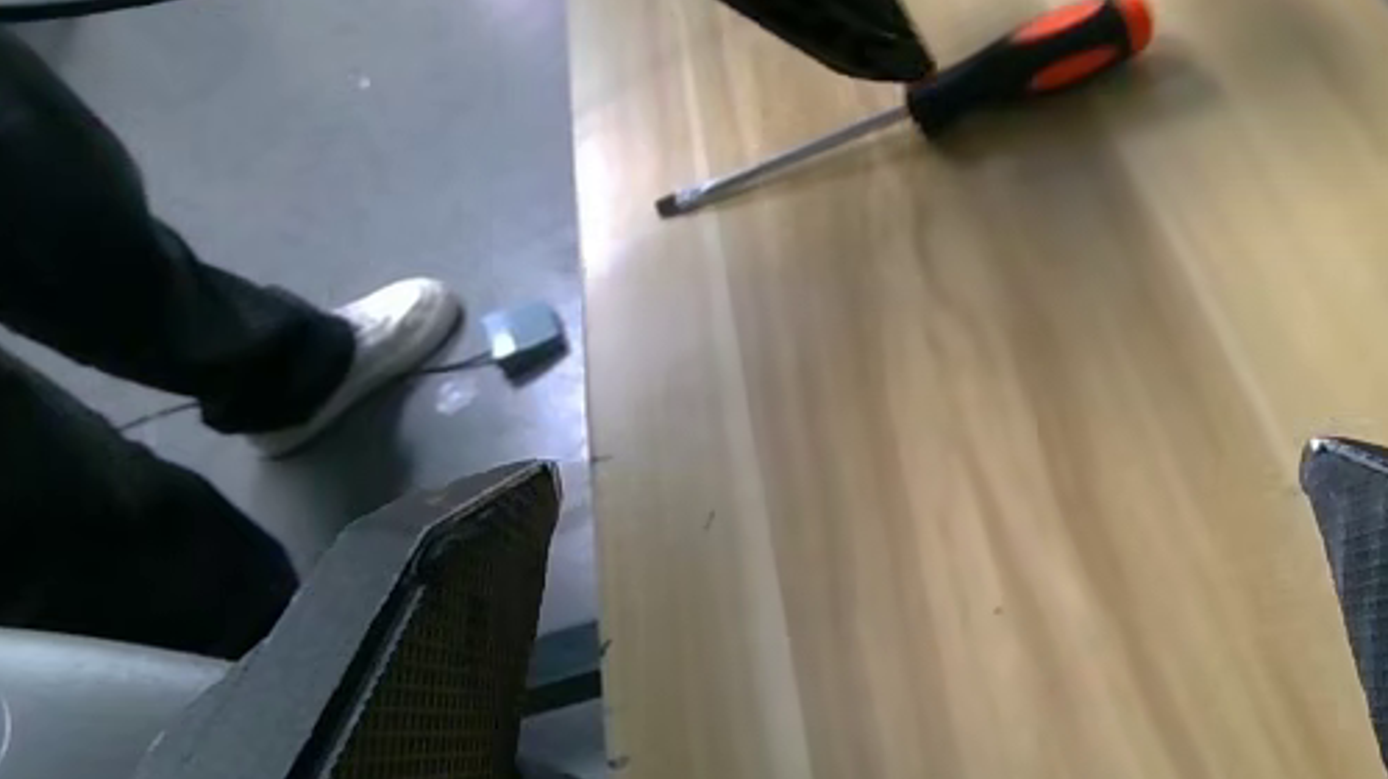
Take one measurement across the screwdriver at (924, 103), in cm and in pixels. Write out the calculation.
Actual size ≈ 18.0 cm
Endpoints: (658, 211), (1149, 14)
Size in pixels = √((1149 - 658)² + (211 - 14)²) = 529 px
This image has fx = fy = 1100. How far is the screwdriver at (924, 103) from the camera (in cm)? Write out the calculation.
Distance = focal length · actual size / size in pixels = 1100 · 18.0 / 529 = 37.4 cm
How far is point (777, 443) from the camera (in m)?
0.325
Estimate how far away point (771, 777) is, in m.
0.271
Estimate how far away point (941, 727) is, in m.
0.266
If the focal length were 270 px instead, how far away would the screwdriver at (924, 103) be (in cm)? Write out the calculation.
Distance = focal length · actual size / size in pixels = 270 · 18.0 / 529 = 9.2 cm
